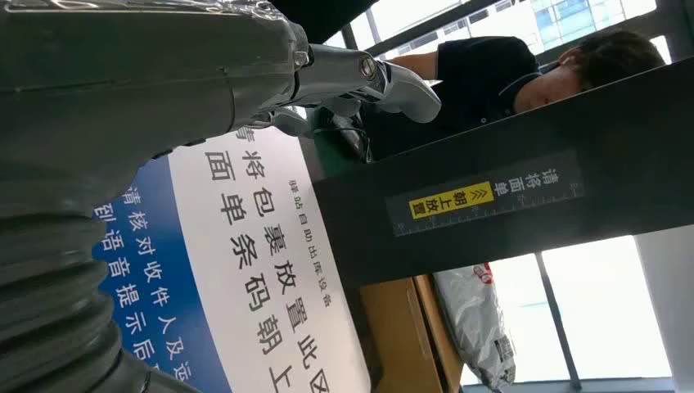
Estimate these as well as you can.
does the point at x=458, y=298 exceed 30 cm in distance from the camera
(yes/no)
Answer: yes
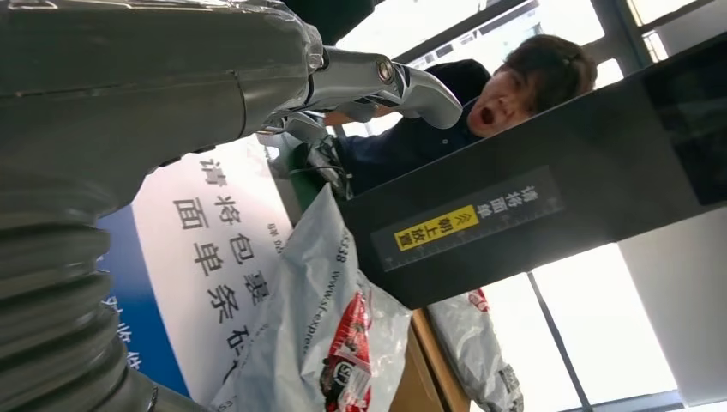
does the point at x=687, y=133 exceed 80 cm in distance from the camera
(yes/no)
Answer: no
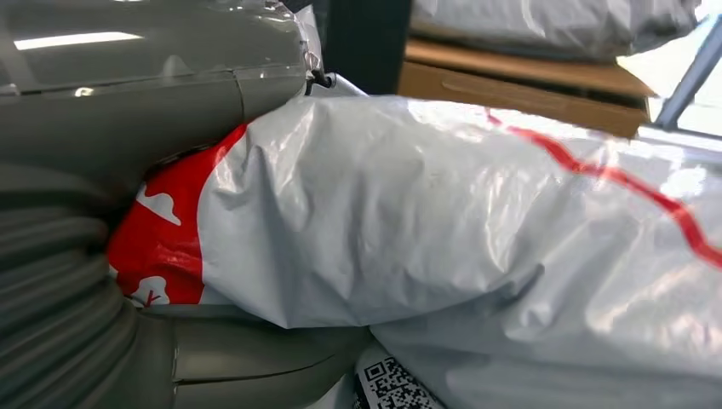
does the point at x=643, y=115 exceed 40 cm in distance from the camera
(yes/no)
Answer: no
